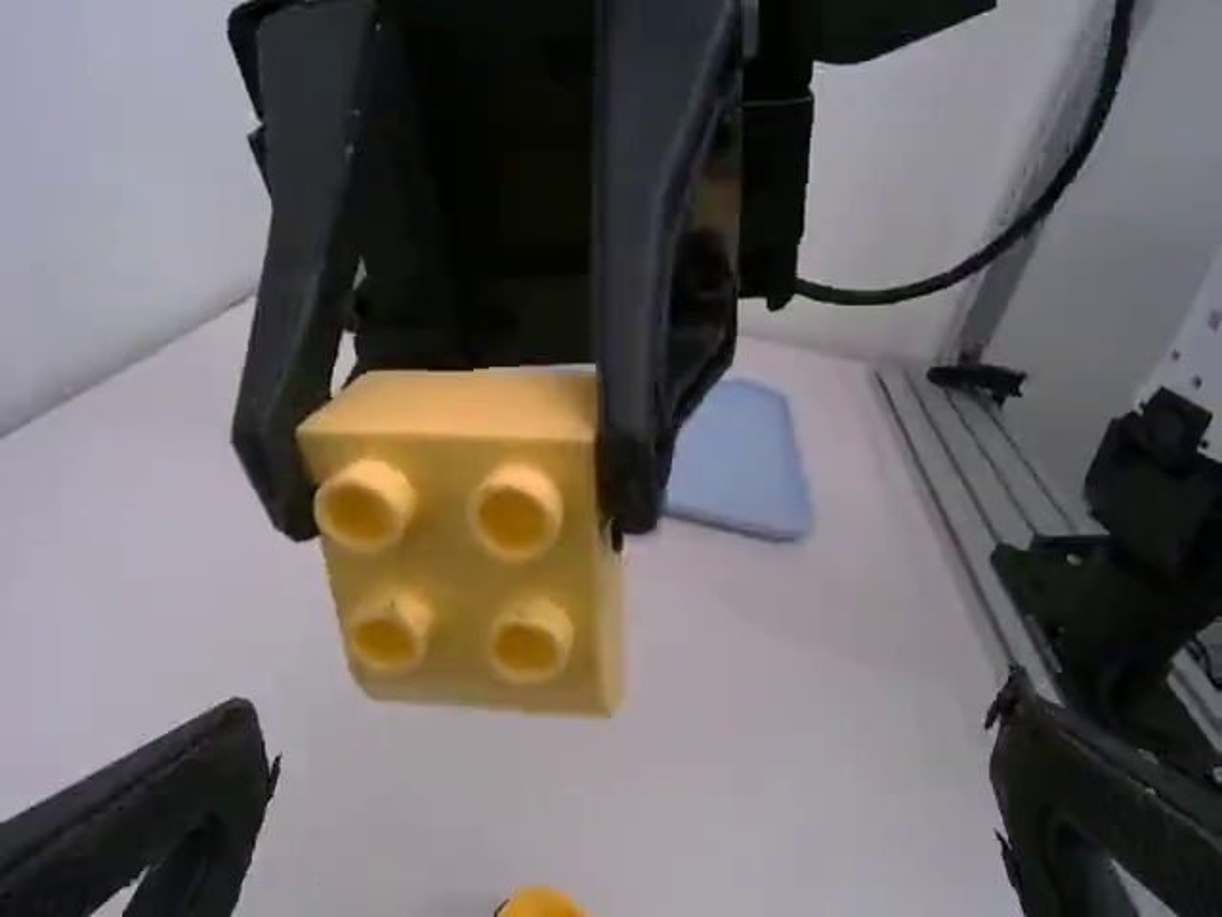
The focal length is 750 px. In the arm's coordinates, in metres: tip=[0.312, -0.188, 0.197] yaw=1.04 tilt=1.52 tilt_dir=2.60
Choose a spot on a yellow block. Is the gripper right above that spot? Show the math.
Yellow block: pixel (472, 564)
Going straight down, the gripper lands at: (631, 736)
Gap right in the picture ≈ -0.021 m
Gap up in the picture ≈ -0.002 m
Picture right, in the arm's axes = (cos(yaw), sin(yaw)) = (cos(1.04), sin(1.04)) = (0.506, 0.862)
Picture up, in the arm's axes = (-sin(yaw), cos(yaw)) = (-0.862, 0.506)
Move = gap right · picture right + gap up · picture up = -0.021 · (0.506, 0.862) + (-0.002) · (-0.862, 0.506) = (-0.009, -0.019) m
Target = tip + move = (0.312, -0.188) + (-0.009, -0.019) = (0.303, -0.207) m
Length of the move = √((-0.009)² + (-0.019)²) = 0.021 m
Lined up (within 0.02 m)? 0.021 ≥ 0.02, so no
